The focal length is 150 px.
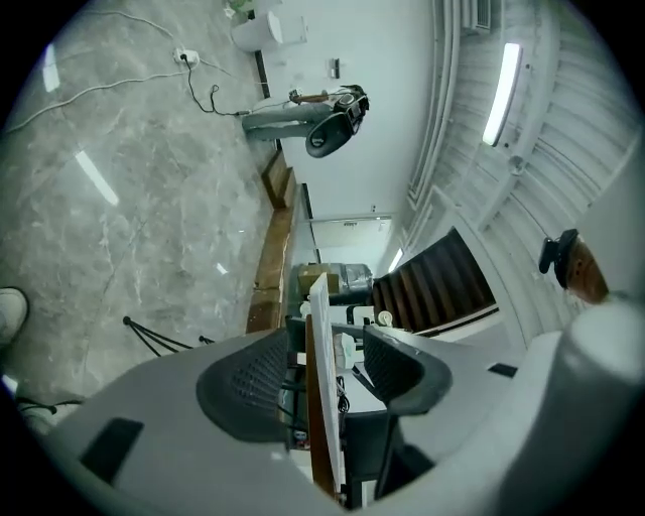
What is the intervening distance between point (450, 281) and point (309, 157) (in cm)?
307.6

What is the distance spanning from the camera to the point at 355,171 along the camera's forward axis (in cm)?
257.2

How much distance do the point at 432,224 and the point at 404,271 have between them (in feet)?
3.451

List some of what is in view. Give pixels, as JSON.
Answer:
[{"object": "shelf", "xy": [318, 333]}]

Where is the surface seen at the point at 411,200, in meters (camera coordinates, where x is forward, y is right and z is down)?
(2.852, 1.823, -1.175)

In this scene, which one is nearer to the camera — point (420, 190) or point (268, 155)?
point (268, 155)

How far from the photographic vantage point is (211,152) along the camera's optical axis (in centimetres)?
77.5

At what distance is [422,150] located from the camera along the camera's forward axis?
2.083 meters

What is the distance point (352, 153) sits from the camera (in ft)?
7.539

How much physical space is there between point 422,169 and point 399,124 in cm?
94.3

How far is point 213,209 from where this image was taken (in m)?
0.852

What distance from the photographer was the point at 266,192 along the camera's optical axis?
69.68 inches

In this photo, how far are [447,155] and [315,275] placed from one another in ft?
9.592

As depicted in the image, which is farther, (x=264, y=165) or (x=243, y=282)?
(x=264, y=165)

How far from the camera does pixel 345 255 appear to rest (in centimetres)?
459.9

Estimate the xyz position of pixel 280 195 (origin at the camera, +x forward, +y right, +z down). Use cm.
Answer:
(187.7, -58.2, -79.8)

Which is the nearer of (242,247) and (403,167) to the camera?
(242,247)

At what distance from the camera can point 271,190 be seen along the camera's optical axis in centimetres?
176.4
